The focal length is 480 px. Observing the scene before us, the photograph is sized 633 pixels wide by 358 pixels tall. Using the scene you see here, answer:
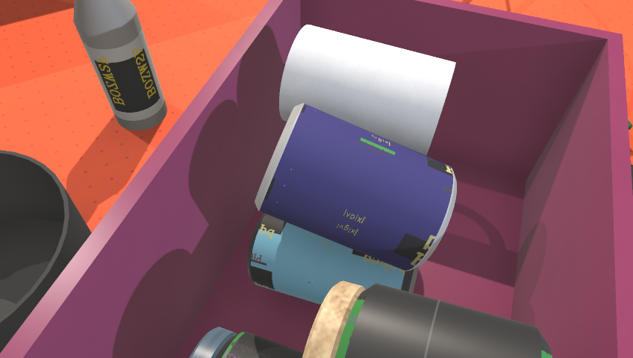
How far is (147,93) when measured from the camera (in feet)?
1.61

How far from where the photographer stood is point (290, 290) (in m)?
0.36

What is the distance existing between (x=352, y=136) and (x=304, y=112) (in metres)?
0.03

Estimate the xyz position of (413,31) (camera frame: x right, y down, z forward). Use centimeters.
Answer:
(8.1, -12.2, 39.8)

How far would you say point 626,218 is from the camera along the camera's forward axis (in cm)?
25.2

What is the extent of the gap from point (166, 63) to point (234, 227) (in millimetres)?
279

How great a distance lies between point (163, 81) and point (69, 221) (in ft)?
0.90

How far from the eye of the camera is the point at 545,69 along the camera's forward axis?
1.258 feet

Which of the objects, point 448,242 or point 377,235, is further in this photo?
point 448,242

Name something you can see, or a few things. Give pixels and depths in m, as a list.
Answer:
- mug (366, 85): 0.304 m
- can (357, 189): 0.273 m

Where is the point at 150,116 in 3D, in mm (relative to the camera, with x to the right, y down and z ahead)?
(-177, -66, 512)

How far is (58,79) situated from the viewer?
570 millimetres

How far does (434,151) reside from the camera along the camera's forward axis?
0.49 metres

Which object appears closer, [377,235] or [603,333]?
[603,333]

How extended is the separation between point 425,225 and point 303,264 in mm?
106

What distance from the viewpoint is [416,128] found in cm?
30.3

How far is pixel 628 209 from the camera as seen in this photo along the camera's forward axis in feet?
0.84

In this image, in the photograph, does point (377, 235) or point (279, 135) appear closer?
point (377, 235)
